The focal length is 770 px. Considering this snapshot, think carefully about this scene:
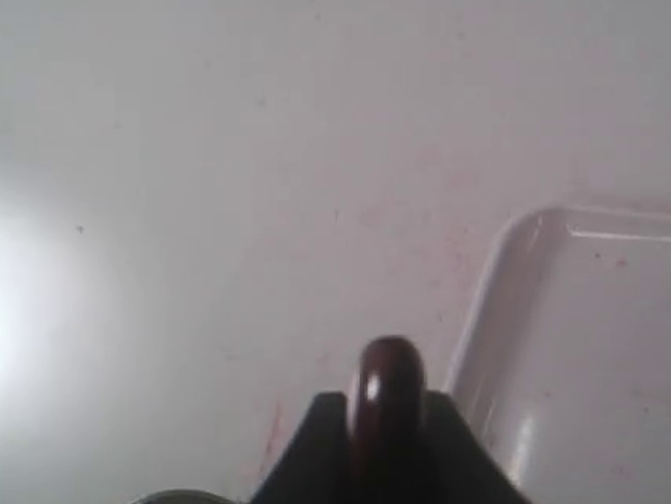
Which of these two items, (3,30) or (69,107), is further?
(3,30)

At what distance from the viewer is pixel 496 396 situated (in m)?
0.330

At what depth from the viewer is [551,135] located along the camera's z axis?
1.256 feet

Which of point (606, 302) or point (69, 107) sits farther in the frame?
point (69, 107)

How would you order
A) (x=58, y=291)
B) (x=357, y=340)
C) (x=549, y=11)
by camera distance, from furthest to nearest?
1. (x=58, y=291)
2. (x=549, y=11)
3. (x=357, y=340)

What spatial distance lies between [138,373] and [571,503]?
256mm

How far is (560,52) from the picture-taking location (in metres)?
0.406

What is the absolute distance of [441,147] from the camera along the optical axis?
415 mm

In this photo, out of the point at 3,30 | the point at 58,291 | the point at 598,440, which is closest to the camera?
the point at 598,440

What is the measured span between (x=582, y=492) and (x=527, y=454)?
0.026 m

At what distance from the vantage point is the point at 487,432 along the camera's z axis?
324mm

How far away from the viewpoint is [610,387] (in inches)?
12.11

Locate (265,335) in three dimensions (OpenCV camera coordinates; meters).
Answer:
(-0.038, 0.045, 0.413)

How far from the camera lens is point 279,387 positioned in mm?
392

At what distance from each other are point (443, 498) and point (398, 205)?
330 mm

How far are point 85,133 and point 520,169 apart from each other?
35.9cm

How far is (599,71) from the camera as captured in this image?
388 millimetres

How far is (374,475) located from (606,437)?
0.744 feet

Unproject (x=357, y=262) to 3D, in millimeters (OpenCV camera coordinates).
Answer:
(12, 5, 405)

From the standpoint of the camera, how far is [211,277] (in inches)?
17.91

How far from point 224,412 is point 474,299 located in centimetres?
14.4

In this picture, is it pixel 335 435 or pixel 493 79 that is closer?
pixel 335 435

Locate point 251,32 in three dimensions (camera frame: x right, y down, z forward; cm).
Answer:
(-6.0, -15.8, 55.7)
